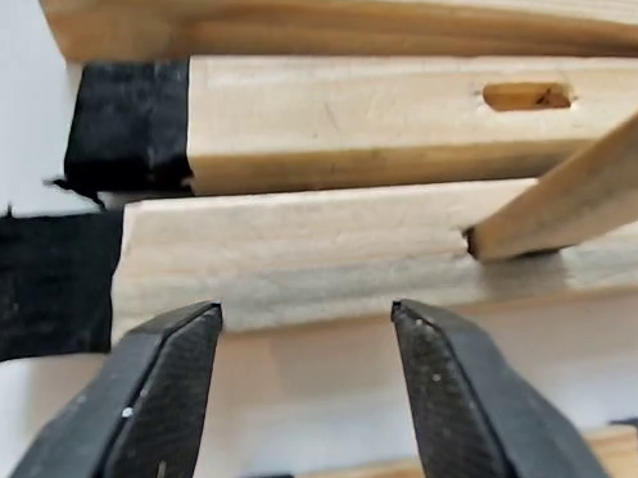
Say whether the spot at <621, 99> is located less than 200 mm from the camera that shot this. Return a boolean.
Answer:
True
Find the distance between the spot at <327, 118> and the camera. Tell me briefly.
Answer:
Maybe 118 mm.
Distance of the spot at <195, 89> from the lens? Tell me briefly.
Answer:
119 mm or so.
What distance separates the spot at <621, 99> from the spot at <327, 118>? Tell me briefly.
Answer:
It's about 98 mm.
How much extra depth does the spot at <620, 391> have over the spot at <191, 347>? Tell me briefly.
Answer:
My estimate is 45 mm.
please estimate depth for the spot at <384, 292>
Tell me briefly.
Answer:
About 104 mm.
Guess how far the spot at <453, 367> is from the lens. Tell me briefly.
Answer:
Depth: 64 mm.
